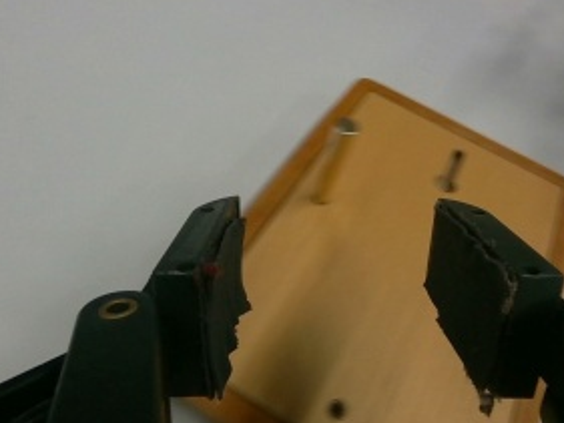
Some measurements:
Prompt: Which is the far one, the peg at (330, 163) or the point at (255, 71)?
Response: the point at (255, 71)

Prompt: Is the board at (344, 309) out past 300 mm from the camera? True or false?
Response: false

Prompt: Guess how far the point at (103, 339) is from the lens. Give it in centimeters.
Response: 6.2 cm

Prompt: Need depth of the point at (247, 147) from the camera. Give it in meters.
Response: 0.214 m

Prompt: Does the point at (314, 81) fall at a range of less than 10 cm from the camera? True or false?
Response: false

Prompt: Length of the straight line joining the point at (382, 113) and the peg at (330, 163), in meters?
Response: 0.063 m

